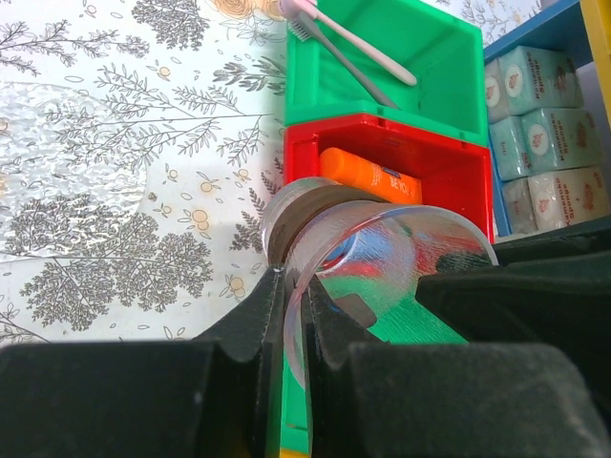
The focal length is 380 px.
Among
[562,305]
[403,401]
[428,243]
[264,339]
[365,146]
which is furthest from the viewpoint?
[365,146]

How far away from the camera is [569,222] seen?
39.5 cm

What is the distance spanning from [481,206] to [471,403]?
333 millimetres

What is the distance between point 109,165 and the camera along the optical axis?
0.869 ft

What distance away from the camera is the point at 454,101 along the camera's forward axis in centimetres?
36.4

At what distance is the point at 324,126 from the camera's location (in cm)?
28.6

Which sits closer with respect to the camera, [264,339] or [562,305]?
[264,339]

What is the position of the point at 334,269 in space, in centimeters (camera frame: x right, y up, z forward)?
(1.9, -1.9, 19.0)

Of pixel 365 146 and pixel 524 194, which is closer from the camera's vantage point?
pixel 365 146

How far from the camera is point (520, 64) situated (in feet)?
1.33

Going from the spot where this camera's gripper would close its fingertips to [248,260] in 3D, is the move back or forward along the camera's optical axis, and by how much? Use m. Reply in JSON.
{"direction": "forward", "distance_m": 0.153}

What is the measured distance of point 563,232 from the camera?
12.8 cm

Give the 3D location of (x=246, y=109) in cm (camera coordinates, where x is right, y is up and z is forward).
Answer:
(-4.4, 10.6, 32.1)

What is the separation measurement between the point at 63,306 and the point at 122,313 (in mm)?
36

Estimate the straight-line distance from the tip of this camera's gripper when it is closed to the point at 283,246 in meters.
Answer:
0.02

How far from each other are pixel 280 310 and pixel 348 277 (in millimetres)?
84

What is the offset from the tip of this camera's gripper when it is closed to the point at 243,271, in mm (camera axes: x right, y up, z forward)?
(-42, -13, 150)

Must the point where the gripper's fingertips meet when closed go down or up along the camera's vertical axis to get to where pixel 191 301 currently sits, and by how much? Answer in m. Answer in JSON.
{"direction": "down", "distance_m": 0.034}

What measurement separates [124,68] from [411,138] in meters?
0.23

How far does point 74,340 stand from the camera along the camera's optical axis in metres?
0.24

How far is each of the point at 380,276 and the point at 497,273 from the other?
0.215 ft

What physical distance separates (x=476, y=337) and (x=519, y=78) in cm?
38.3

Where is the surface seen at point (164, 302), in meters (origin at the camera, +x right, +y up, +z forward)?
(-0.096, -0.051, 0.270)

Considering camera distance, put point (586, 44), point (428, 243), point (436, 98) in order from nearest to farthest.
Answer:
point (428, 243) → point (436, 98) → point (586, 44)

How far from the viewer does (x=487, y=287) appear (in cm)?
12.3

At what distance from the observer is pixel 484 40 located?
0.49 metres
